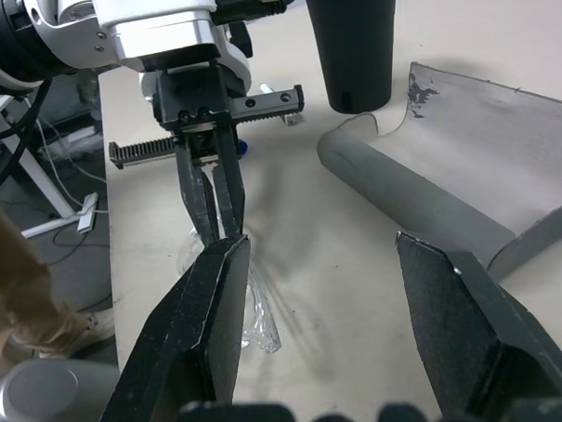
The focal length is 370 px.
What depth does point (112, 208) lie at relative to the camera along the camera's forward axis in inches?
11.57

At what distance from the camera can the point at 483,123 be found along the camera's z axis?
0.730 ft

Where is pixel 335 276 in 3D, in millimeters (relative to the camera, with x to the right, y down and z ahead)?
(30, 36, 200)

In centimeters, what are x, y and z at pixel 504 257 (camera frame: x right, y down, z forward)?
(10.0, 2.0, 16.1)

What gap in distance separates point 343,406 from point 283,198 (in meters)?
0.140

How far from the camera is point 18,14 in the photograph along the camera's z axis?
20.9 cm

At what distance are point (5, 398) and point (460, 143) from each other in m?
0.423

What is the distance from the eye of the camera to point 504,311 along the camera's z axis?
64 mm

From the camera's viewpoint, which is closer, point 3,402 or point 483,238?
point 483,238

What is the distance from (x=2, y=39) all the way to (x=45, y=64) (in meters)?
0.024

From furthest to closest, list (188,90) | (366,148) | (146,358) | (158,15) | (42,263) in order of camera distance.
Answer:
1. (42,263)
2. (366,148)
3. (188,90)
4. (158,15)
5. (146,358)

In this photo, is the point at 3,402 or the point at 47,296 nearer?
the point at 3,402

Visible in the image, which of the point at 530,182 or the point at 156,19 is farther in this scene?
the point at 530,182

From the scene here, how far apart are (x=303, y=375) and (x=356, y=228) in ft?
0.305

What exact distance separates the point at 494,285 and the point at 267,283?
14.7 centimetres

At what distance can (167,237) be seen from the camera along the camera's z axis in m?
0.254

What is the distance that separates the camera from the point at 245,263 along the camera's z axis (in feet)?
0.325

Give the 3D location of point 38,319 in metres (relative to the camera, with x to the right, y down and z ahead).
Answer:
(-0.596, 0.266, 0.886)

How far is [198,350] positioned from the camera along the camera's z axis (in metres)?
0.060

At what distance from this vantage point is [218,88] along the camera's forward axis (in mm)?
183

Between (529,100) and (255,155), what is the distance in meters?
0.191

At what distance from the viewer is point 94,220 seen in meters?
1.316

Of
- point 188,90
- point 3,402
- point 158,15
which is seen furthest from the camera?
point 3,402
